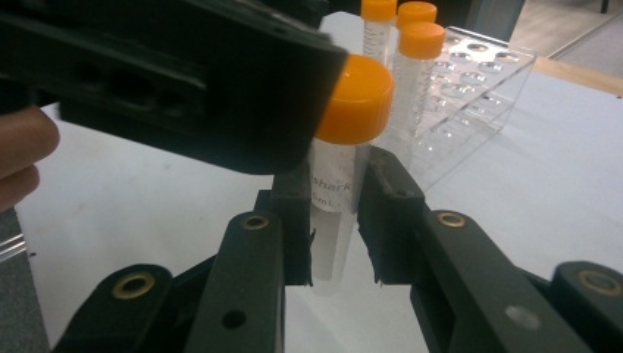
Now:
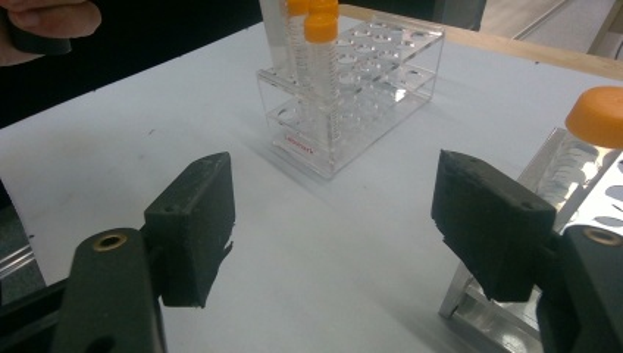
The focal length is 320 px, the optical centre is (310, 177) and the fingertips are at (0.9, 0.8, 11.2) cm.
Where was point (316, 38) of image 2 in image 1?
[416, 53]
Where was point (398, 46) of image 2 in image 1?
[482, 68]
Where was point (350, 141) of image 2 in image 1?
[419, 176]
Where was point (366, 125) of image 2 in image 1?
[436, 156]
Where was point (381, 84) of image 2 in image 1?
[459, 111]
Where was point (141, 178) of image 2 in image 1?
[165, 192]
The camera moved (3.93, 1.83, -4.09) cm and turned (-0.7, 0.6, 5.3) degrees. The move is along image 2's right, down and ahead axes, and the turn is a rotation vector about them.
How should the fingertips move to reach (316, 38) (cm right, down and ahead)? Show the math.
Match in image 1: (416, 53)
Lens distortion: small
Corrected for the turn = (416, 53) rotated by (0.7, -0.6, -5.3) degrees = (401, 40)
Parallax in x = 401 - 316 = 85 px
Pixels from centre = 401 - 310 = 91 px
Depth = (focal length · move right - pixels from centre · move ahead) / parallax = (320 · 3.93 - 91 · (-4.09)) / 85 = (1257.6 - (-372.19)) / 85 = 1629.79 / 85 = 19.2 cm
Right of the camera = (x - centre x) · depth / focal length = (316 - 310) · 19.2 / 320 = 0.4 cm
Down from the camera = (y - centre y) · depth / focal length = (38 - 177) · 19.2 / 320 = -8.3 cm
Offset = (right, down, depth) - fingertips = (0.4, -8.3, 19.2) - (0.9, 0.8, 11.2) = (-0.5, -9.1, 8.0) cm
Between the fingers? no
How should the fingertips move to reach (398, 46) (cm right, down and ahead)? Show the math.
Match in image 1: (482, 68)
Lens distortion: small
Corrected for the turn = (482, 68) rotated by (0.7, -0.6, -5.3) degrees = (468, 49)
Parallax in x = 468 - 398 = 70 px
Pixels from centre = 468 - 310 = 158 px
Depth = (focal length · move right - pixels from centre · move ahead) / parallax = (320 · 3.93 - 158 · (-4.09)) / 70 = (1257.6 - (-646.22)) / 70 = 1903.82 / 70 = 27.2 cm
Right of the camera ≈ 7.6 cm
Down from the camera ≈ -11.3 cm
Offset = (right, down, depth) - fingertips = (7.6, -11.3, 27.2) - (0.9, 0.8, 11.2) = (6.7, -12.1, 16.0) cm
Between the fingers? no
